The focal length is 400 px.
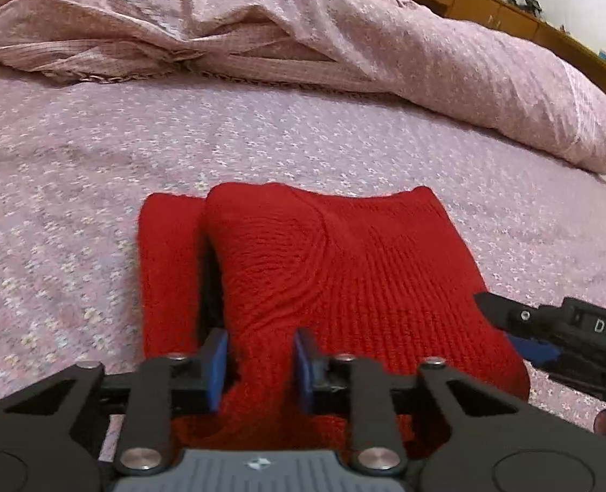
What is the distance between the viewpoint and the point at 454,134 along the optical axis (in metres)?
0.633

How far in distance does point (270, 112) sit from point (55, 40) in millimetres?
325

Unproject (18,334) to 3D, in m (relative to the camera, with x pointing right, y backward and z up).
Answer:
(-0.178, -0.205, -0.057)

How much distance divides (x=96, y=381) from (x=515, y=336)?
197 mm

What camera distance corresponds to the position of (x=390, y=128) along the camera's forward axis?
57.5 centimetres

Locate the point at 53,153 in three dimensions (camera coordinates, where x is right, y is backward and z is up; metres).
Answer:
(-0.245, -0.336, 0.092)

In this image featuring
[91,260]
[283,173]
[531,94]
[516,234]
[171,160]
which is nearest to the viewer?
[91,260]

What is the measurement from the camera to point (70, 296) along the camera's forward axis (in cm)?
23.8

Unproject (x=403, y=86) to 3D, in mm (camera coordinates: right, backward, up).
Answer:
(168, -612, 259)

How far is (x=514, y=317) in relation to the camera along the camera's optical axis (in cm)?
19.3

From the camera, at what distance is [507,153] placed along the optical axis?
657 mm

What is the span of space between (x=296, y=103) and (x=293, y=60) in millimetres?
68

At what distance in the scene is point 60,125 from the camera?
1.228ft

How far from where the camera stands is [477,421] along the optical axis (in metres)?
0.069

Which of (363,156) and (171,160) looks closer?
(171,160)

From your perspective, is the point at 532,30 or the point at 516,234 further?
the point at 532,30

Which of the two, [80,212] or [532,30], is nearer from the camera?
[80,212]

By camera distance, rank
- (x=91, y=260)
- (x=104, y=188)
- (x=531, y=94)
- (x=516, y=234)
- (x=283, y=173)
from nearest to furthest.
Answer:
(x=91, y=260)
(x=104, y=188)
(x=283, y=173)
(x=516, y=234)
(x=531, y=94)

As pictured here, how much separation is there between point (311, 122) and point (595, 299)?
447mm

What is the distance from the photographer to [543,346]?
18.1 centimetres

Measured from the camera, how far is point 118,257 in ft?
0.905

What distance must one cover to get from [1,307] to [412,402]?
0.256m

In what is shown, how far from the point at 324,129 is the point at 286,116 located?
5.4 cm
